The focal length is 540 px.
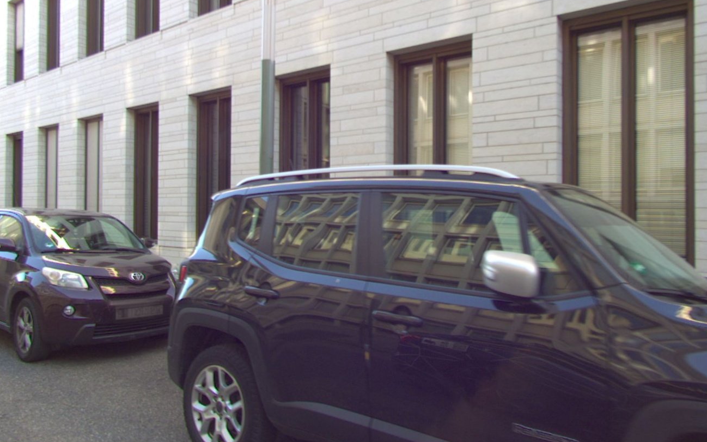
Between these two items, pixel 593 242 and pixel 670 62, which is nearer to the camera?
pixel 593 242

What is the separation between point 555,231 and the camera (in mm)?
2192

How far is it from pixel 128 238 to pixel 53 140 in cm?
1035

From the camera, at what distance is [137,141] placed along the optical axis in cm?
1229

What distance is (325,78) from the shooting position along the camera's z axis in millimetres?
8934

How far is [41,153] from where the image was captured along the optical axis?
15159 mm

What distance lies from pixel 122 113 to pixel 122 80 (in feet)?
2.40

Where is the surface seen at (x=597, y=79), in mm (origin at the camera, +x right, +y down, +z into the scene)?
(2883, -1631, 6494)

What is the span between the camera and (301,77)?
9133mm

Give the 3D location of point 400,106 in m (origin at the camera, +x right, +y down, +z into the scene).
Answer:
(0.69, -1.63, 7.94)

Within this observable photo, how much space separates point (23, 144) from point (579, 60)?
15.6 meters

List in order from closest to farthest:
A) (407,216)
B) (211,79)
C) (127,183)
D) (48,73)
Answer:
(407,216) < (211,79) < (127,183) < (48,73)

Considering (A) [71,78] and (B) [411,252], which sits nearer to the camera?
(B) [411,252]

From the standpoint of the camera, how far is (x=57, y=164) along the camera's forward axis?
14796 mm

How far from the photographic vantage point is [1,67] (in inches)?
659

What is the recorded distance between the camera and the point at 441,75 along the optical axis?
7565mm

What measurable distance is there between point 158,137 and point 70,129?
4085mm

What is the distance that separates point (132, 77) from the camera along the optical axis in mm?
11942

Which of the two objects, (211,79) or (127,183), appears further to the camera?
(127,183)

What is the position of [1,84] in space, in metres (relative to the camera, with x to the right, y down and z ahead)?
(-11.21, -4.21, 16.71)

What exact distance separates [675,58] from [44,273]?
690 cm

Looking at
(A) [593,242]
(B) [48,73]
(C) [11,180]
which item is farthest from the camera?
(C) [11,180]

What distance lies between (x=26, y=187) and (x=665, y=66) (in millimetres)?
16087
